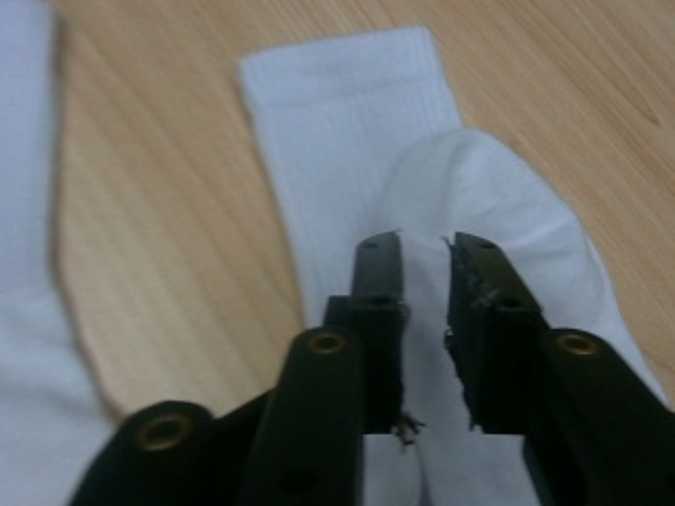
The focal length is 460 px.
camera depth of point x=671, y=62: 17.8 cm
camera depth of point x=70, y=192: 14.7 cm
depth at point x=171, y=268: 14.2 cm
camera-to-point x=583, y=359 distance: 6.4 cm
depth to point x=129, y=112: 15.7 cm
